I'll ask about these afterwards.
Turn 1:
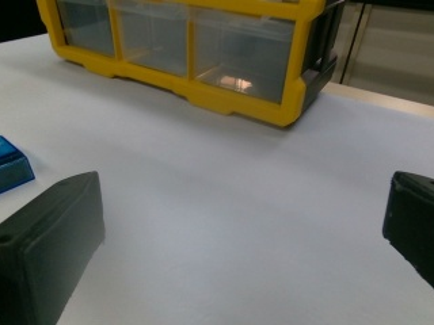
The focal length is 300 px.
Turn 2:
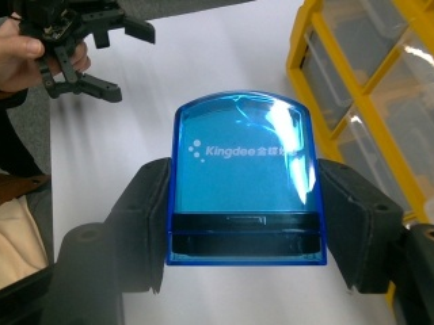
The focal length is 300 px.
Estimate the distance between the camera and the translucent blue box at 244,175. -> 8.8 cm
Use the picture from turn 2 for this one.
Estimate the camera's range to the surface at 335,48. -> 31.6 cm
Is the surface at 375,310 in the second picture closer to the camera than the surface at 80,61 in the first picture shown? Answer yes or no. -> yes
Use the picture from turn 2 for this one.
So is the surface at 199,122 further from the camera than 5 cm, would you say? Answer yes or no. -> yes
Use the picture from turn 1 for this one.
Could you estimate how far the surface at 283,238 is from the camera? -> 19.7 cm
